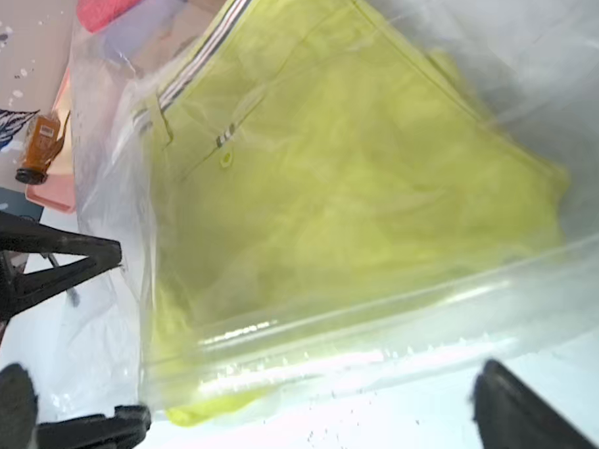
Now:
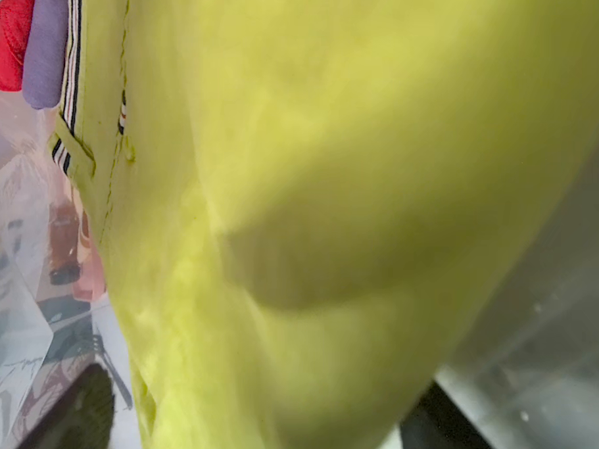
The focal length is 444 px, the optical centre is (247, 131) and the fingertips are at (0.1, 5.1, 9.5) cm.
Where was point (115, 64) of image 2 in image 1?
[231, 105]
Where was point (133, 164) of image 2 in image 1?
[226, 172]
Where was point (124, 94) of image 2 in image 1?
[233, 129]
